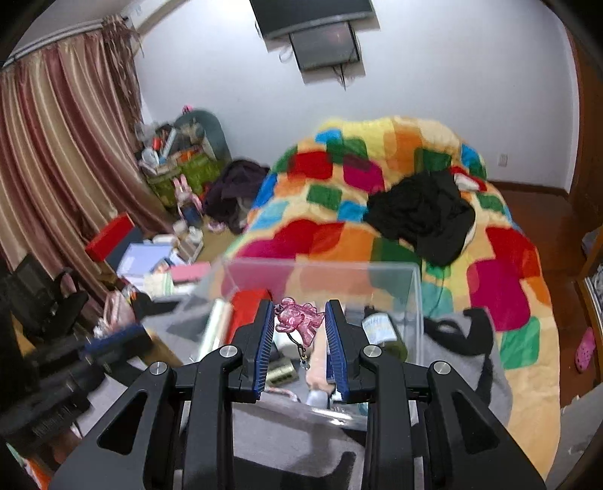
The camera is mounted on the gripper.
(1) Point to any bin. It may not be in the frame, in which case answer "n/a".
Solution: (377, 271)
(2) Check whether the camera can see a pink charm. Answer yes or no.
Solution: Yes
